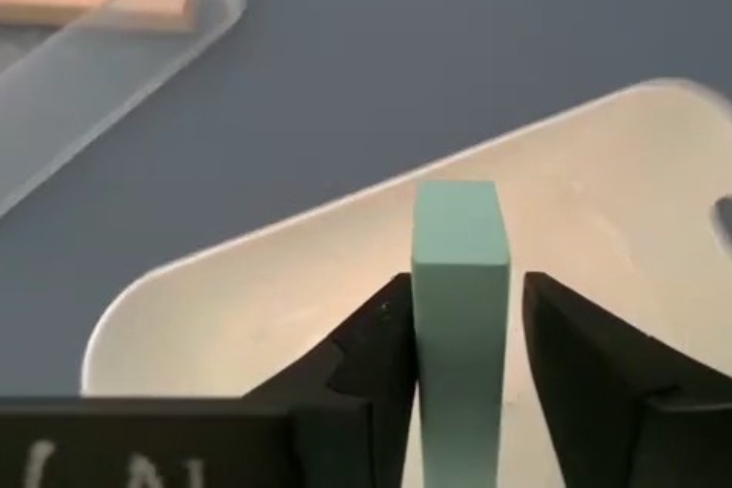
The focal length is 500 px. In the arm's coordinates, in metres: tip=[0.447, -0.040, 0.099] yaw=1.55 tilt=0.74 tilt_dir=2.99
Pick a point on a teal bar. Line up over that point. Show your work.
Teal bar: at (456, 304)
Where the gripper would land: (468, 303)
Error right in the image ≈ -0.009 m
Error up in the image ≈ -0.007 m
Image right, in the arm's axes = (cos(yaw), sin(yaw)) = (cos(1.55), sin(1.55)) = (0.021, 1.000)
Image up, in the arm's axes = (-sin(yaw), cos(yaw)) = (-1.000, 0.021)
Move = error right × image right + error up × image up = -0.009 × (0.021, 1.000) + (-0.007) × (-1.000, 0.021) = (0.007, -0.009) m
New position = tip + move = (0.447, -0.040) + (0.007, -0.009) = (0.454, -0.049) m
Distance to move = √(0.007² + (-0.009)²) = 0.011 m
Lined up before the move (within 0.02 m)? 0.011 < 0.02, so yes
